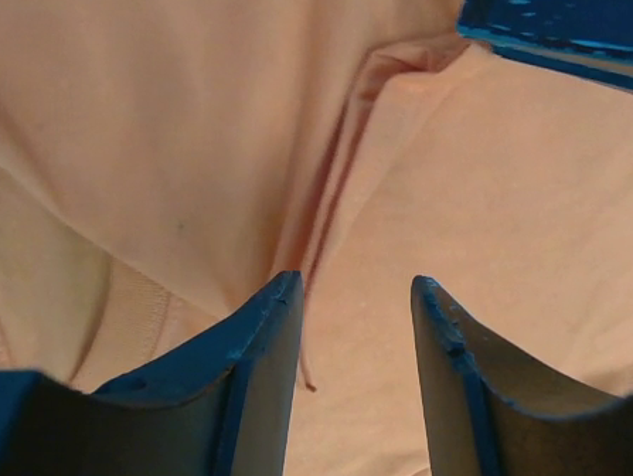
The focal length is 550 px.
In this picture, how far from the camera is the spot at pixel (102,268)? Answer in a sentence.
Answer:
It's about 0.187 metres away.
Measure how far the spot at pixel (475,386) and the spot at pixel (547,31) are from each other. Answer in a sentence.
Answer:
They're about 0.111 metres apart.
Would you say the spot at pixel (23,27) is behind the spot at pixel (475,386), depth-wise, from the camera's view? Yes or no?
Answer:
yes
